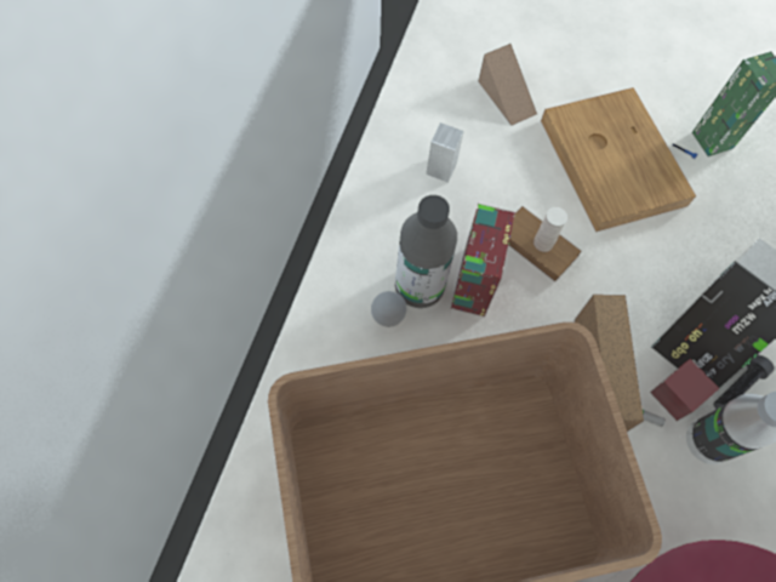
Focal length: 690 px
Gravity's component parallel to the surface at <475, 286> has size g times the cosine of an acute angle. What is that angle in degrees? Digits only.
0
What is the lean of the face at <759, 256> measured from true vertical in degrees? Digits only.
90
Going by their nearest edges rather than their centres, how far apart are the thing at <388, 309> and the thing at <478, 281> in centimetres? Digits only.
5.2
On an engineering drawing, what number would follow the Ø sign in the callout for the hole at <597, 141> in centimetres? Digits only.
2.5
